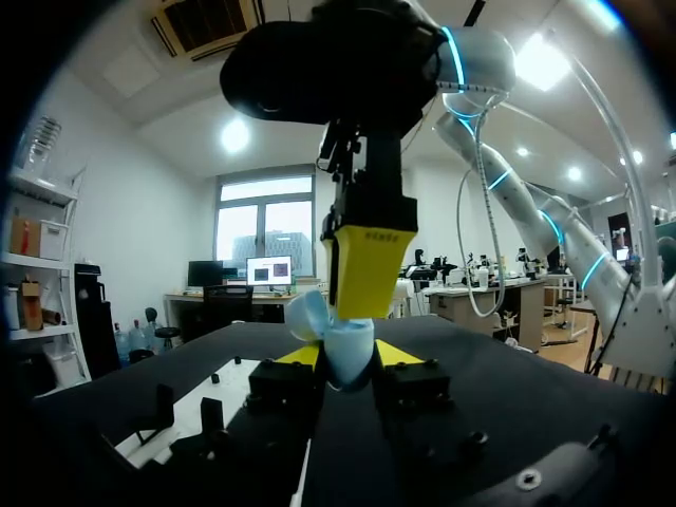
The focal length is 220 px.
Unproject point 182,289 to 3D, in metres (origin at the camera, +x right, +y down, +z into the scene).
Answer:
(-2.125, 0.407, 2.252)

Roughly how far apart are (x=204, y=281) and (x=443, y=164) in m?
3.595

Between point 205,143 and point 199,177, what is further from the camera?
point 199,177

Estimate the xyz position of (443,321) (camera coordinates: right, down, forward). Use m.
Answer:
(0.270, 0.180, 0.572)

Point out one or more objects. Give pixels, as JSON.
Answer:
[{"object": "open blue earbud case", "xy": [322, 319]}]

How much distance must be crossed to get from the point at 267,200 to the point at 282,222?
0.423 meters

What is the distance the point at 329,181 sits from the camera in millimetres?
2958

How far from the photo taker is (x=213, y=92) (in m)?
1.220

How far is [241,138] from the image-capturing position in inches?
79.49

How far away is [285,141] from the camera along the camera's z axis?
2.246m

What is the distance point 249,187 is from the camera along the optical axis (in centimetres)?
303.2

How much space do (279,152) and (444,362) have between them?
283.1 centimetres

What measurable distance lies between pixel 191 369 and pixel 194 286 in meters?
2.588

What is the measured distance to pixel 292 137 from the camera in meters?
2.199

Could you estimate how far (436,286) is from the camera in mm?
1683

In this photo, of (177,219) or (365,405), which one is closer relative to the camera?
(365,405)

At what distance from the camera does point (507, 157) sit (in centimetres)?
230.3

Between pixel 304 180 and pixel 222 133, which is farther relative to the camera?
pixel 304 180
